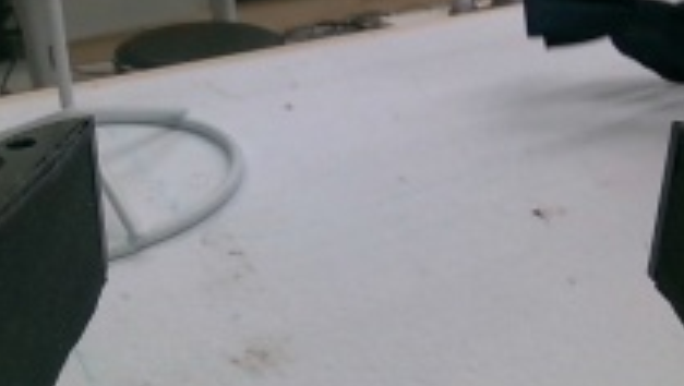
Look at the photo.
Prompt: Looking at this photo, is the surface at (x=528, y=246) farther from the camera than the surface at (x=227, y=86)?
Response: nope

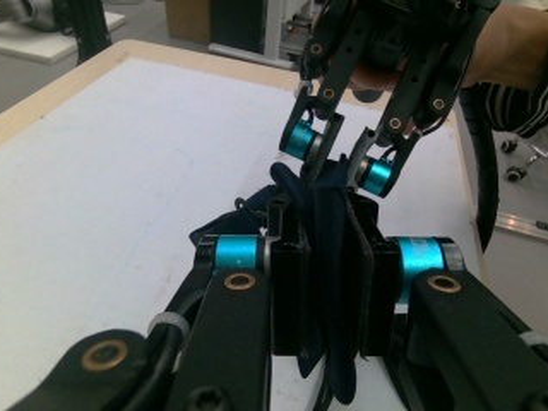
Prompt: Looking at this photo, is the surface at (x=64, y=62) farther from the camera than the surface at (x=547, y=214)?
Response: yep

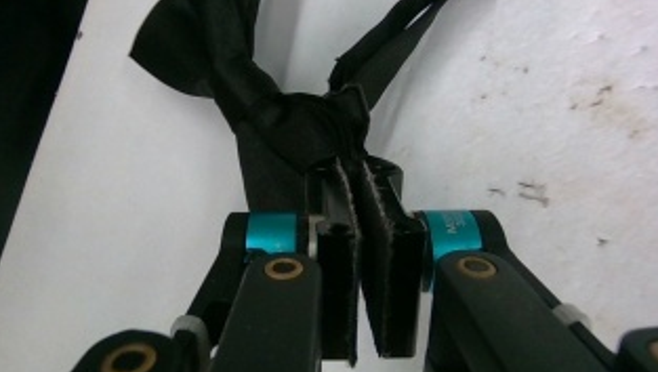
Prompt: Looking at this photo, is the surface at (x=631, y=3) farther from the camera than the surface at (x=112, y=141)?
Response: nope

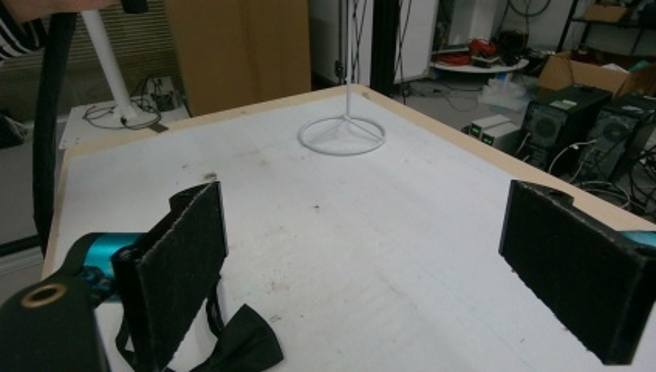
Prompt: Looking at this photo, is the surface at (x=621, y=197) farther from the camera than the surface at (x=115, y=214)?
Response: yep

